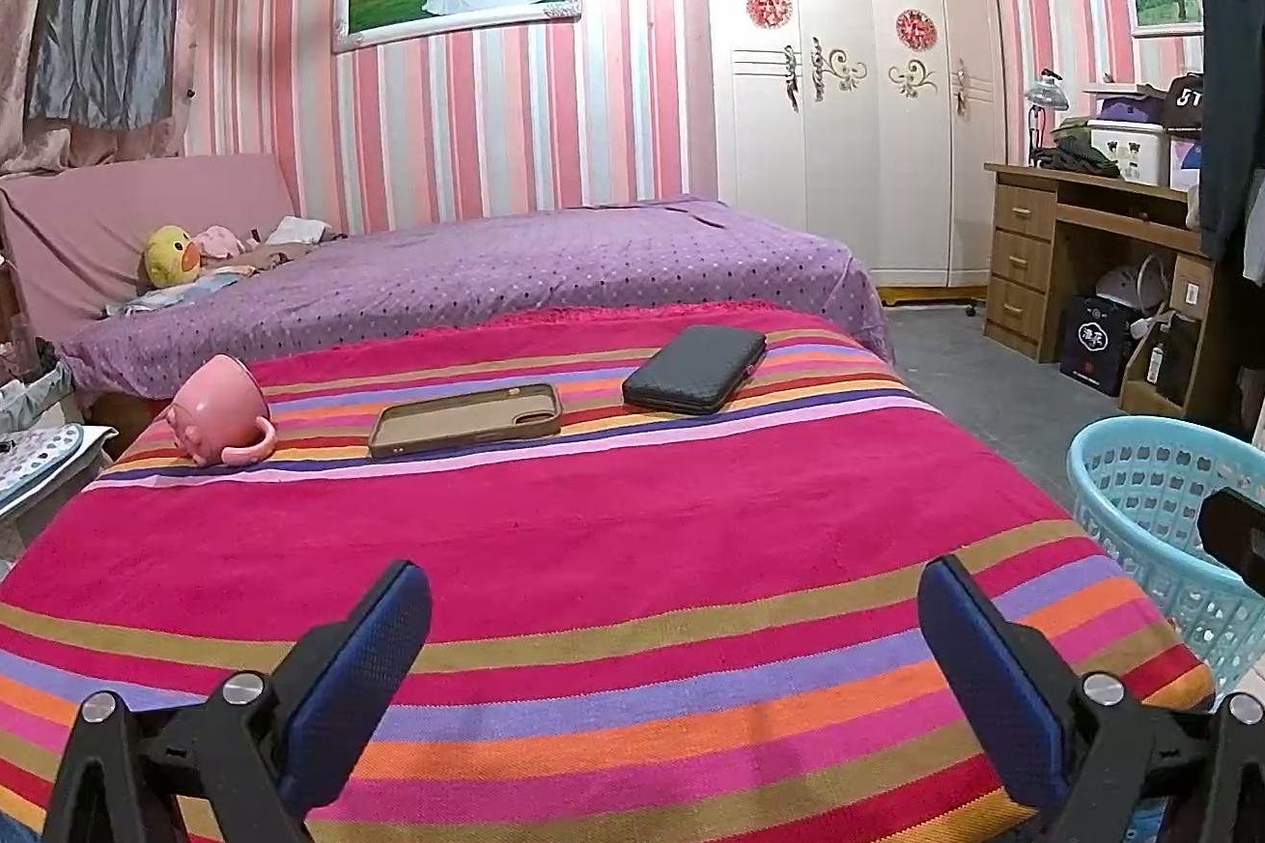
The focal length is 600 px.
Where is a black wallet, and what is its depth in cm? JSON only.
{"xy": [694, 368], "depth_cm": 48.0}
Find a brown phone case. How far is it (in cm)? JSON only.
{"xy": [466, 417], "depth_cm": 44.6}
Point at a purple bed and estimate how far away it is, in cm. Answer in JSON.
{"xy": [477, 276], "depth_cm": 118.6}
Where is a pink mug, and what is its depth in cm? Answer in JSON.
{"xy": [221, 412], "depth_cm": 36.8}
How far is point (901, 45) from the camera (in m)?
2.307
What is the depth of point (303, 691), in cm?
6.6
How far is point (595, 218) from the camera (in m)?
2.090
